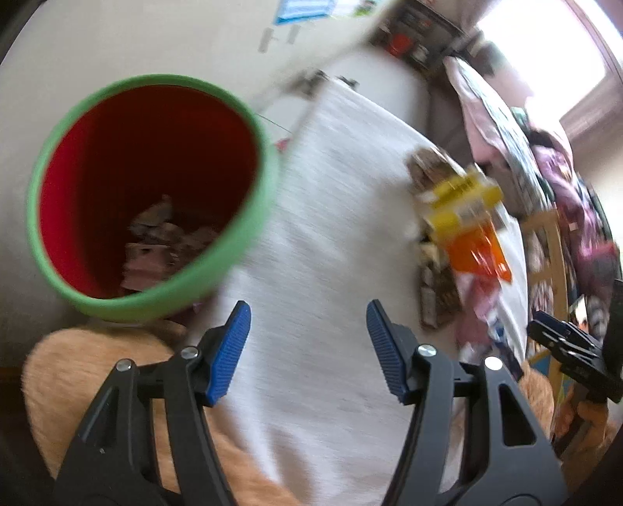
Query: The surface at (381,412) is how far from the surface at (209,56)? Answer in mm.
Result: ~657mm
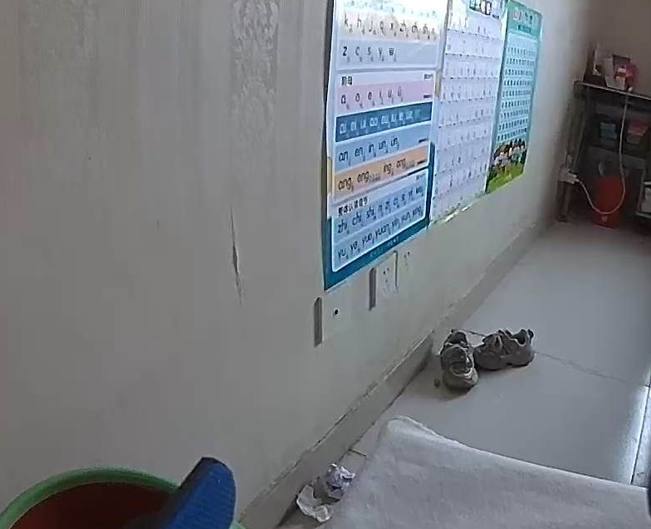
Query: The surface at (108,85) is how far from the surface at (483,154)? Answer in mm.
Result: ~1097mm
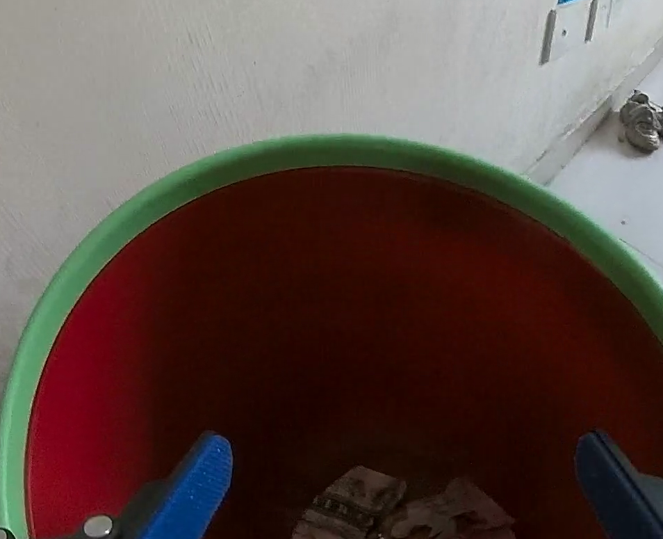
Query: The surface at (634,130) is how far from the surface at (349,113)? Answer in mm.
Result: ~841mm
